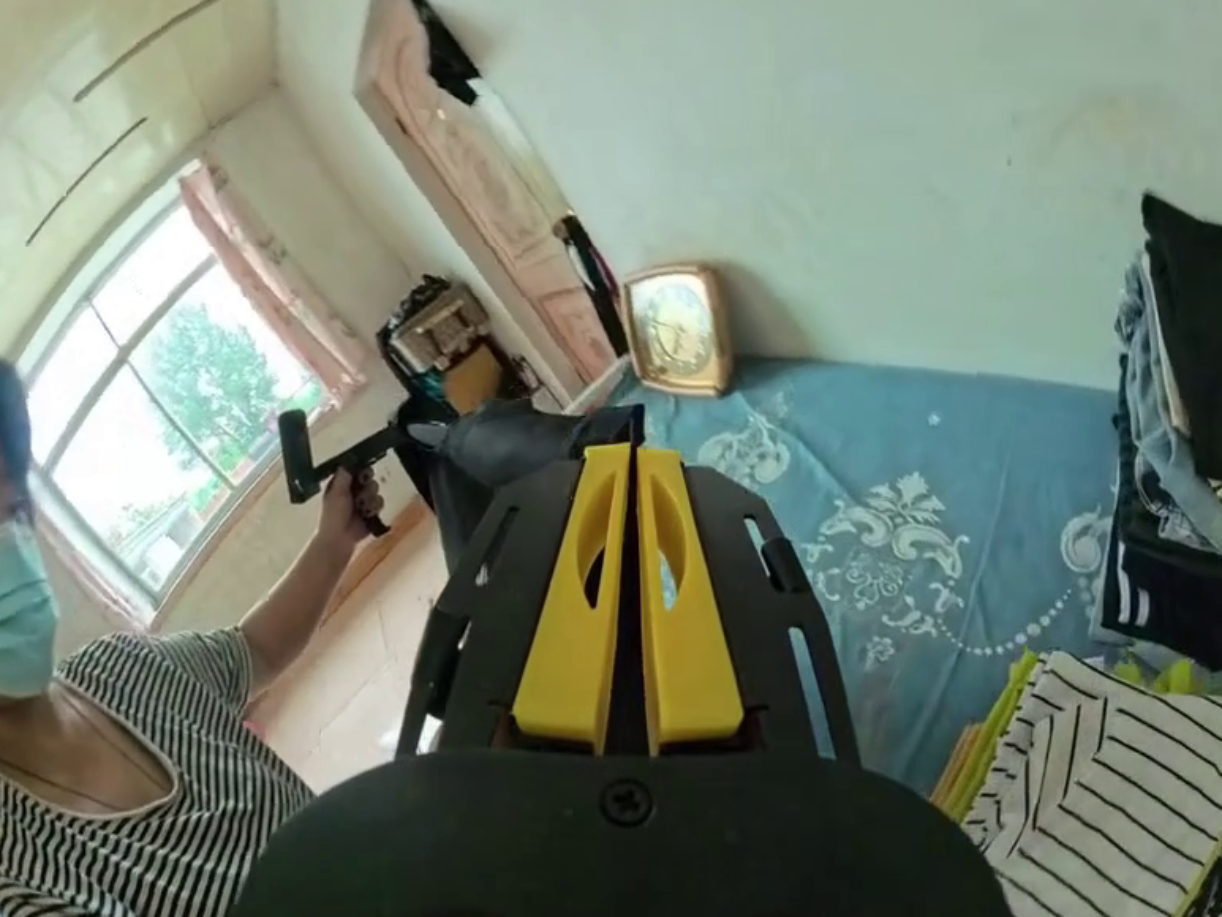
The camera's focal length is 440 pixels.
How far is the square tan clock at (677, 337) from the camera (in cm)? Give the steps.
Physical size ≈ 41.7 cm
Edge pixels: (666, 266), (687, 394)
Size in pixels = sqrt((687 - 666)^2 + (394 - 266)^2) = 130 px
Distance = focal length * physical size / size in pixels = 440 * 41.7 / 130 = 141.1 cm
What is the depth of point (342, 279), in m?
2.927
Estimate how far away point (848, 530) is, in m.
0.771
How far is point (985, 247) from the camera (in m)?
0.638
